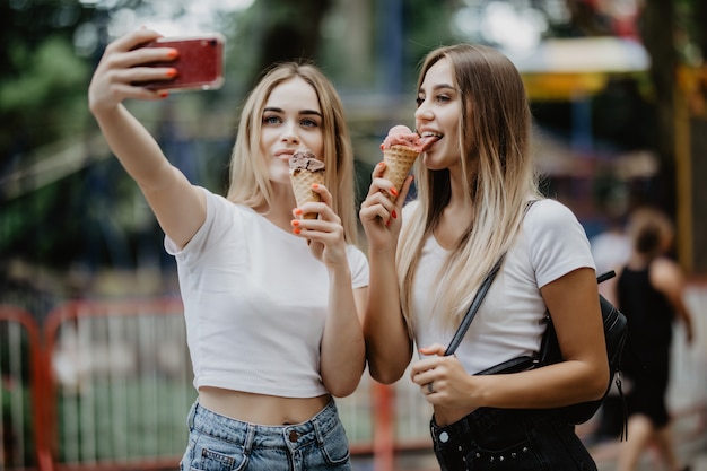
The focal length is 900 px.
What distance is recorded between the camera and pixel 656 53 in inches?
354

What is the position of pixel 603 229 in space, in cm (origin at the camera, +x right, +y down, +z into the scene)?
(375, -8, 1350)

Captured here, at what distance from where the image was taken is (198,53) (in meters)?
2.11

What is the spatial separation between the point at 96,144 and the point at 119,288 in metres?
3.71

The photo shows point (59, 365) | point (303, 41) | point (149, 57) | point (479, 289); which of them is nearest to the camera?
point (149, 57)

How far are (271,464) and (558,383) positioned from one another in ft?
2.86

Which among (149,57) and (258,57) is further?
(258,57)

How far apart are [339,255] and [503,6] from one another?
1493 cm

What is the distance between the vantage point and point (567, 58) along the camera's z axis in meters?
15.5

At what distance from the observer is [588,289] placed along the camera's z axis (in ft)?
8.33

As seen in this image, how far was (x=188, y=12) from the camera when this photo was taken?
36.8ft

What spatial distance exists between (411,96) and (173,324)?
764cm

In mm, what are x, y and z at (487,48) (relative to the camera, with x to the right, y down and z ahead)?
(413, -579, 2785)

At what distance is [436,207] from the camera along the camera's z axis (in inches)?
115

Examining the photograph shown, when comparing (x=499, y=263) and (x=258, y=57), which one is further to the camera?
(x=258, y=57)

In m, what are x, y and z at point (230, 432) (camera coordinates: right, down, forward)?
(-0.36, 0.58, 2.66)

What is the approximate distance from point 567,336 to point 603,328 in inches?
5.5

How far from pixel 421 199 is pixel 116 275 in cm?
1171

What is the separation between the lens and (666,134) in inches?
357

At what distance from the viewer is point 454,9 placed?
17.6 meters

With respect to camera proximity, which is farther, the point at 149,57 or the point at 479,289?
the point at 479,289

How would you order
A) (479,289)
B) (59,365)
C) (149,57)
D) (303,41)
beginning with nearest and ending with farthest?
(149,57) → (479,289) → (59,365) → (303,41)

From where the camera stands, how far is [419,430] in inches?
284
